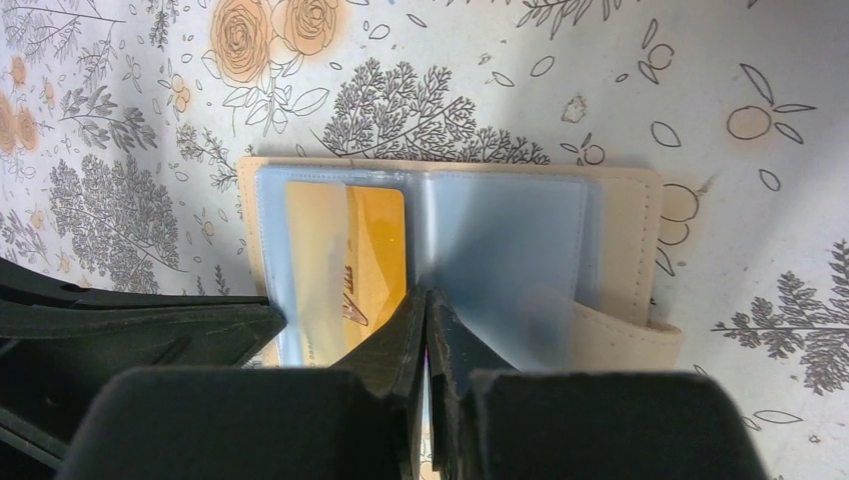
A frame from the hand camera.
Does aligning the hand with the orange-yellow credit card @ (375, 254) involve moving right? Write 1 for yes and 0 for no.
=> 0
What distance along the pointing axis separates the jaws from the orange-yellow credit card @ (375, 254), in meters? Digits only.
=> 0.016
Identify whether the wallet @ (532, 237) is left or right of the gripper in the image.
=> right
